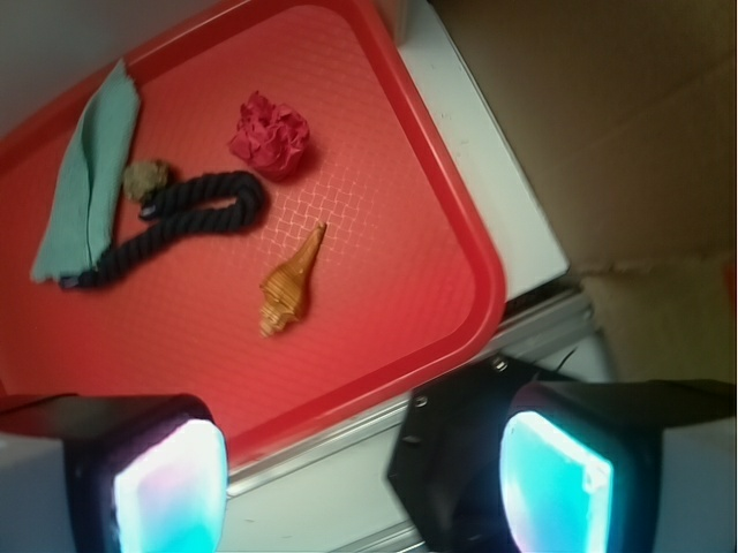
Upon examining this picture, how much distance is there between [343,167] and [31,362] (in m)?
0.296

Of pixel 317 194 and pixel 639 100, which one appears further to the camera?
pixel 317 194

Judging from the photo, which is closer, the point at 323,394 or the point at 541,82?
the point at 541,82

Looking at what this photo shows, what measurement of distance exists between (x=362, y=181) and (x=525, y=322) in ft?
0.508

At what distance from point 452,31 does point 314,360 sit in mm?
260

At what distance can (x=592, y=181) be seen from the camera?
0.211 m

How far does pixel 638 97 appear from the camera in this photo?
0.158 metres

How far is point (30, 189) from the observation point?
0.287 m

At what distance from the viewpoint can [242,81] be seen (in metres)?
0.277

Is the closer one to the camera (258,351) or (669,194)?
(669,194)

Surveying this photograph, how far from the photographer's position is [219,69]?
0.910 ft

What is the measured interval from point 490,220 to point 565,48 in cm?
11.7

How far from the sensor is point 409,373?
267 mm

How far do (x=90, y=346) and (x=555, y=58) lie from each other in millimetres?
369

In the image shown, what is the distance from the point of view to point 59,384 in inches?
11.40

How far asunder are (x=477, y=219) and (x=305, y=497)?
0.793 ft

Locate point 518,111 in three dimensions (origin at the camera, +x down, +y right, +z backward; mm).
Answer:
(-113, 110, -244)

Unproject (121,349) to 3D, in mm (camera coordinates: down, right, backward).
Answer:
(52, -177, -286)

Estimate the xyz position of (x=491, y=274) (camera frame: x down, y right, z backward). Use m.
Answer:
(-0.005, 0.098, -0.264)

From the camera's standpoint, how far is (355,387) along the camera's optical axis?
0.901 ft

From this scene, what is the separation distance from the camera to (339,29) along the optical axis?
0.273 m

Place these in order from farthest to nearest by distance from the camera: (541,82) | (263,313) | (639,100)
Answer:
(263,313)
(541,82)
(639,100)

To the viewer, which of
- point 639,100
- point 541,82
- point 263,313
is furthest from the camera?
point 263,313
